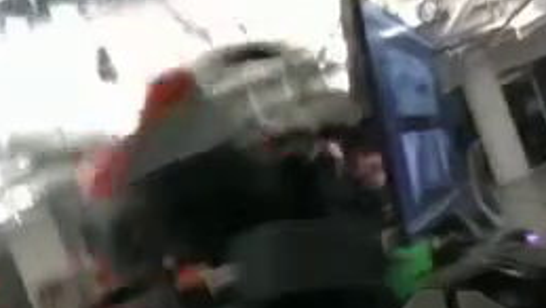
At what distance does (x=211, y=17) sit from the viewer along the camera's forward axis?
158.48 inches

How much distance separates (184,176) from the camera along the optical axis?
0.286 m

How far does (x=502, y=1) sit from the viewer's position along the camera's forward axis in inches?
167.75

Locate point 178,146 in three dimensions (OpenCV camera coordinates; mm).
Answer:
(-37, -3, 287)

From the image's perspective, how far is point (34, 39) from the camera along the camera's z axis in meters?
4.045

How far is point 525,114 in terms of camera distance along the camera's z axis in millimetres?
4222

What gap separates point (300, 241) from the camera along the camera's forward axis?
254 millimetres

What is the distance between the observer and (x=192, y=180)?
0.939 feet

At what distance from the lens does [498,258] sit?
3.895 ft

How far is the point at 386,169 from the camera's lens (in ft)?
3.873
